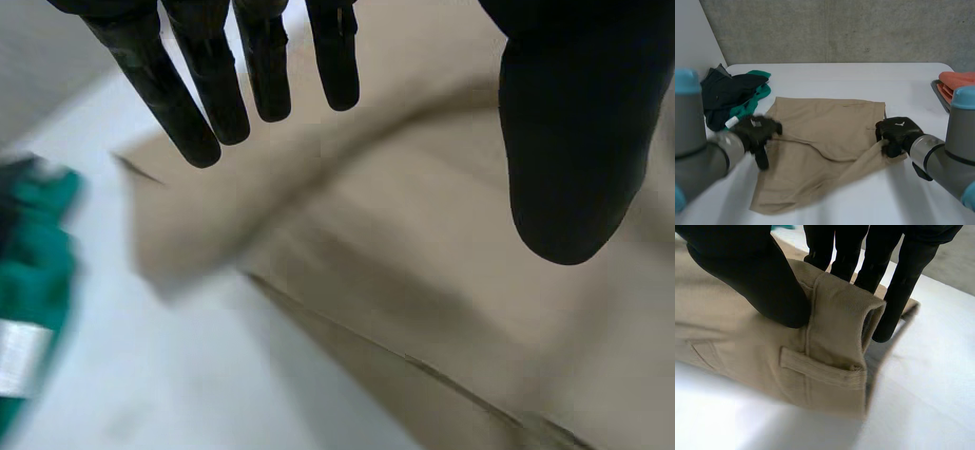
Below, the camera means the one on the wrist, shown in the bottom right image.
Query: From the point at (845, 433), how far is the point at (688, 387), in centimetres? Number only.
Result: 14.8
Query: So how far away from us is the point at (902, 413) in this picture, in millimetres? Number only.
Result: 181
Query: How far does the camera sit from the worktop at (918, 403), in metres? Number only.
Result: 0.194
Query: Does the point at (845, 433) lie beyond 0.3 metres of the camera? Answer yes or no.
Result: No
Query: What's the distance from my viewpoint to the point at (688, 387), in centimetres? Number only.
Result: 16.7
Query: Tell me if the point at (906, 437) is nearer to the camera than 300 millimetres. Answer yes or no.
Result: Yes
